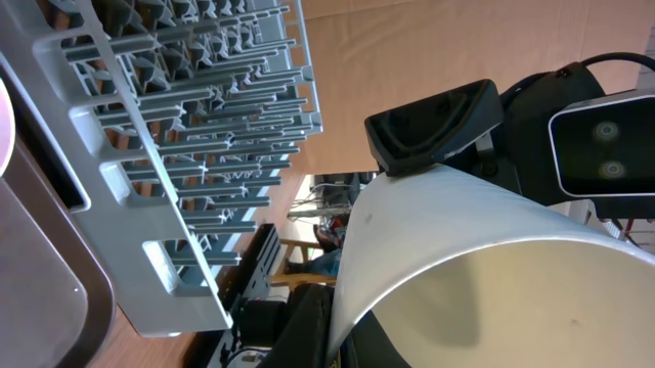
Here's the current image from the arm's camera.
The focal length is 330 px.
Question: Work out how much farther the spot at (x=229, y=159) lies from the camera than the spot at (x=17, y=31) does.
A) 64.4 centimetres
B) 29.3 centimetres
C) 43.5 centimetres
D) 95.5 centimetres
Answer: B

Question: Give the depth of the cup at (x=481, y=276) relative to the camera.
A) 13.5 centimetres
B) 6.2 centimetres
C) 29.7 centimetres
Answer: A

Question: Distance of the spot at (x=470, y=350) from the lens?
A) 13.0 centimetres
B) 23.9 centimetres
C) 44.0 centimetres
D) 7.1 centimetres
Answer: A

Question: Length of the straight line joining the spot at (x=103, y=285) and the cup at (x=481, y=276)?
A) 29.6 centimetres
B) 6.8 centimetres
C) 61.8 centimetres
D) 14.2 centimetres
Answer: A

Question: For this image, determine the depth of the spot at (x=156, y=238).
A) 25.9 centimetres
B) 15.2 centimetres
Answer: A

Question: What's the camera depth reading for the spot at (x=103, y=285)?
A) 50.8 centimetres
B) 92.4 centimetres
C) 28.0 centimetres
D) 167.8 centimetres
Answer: C

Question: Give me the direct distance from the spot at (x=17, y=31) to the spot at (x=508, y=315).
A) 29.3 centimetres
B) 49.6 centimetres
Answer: A

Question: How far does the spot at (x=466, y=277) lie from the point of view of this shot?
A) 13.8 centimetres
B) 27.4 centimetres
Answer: A

